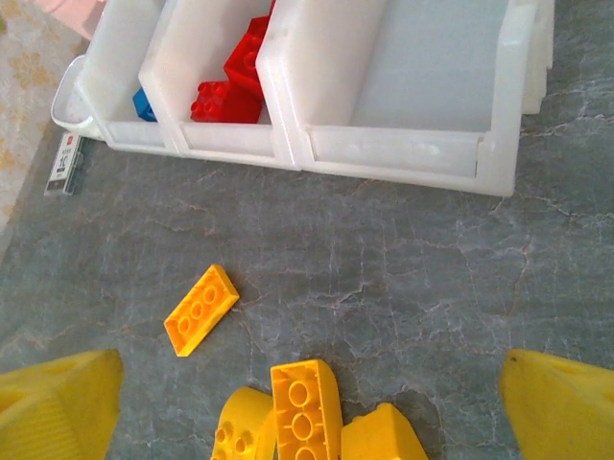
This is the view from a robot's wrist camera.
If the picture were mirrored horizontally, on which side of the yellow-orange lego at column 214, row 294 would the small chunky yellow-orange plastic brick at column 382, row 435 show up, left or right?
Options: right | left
left
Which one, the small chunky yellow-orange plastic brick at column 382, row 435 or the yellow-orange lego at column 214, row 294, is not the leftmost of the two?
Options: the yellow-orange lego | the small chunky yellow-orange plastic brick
the small chunky yellow-orange plastic brick
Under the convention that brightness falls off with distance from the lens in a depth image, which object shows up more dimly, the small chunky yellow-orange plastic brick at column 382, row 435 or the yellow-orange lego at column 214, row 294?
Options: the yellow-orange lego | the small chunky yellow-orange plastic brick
the yellow-orange lego
